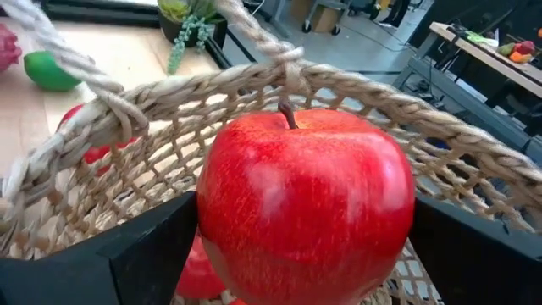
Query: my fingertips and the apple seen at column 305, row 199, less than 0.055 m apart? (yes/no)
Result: Yes.
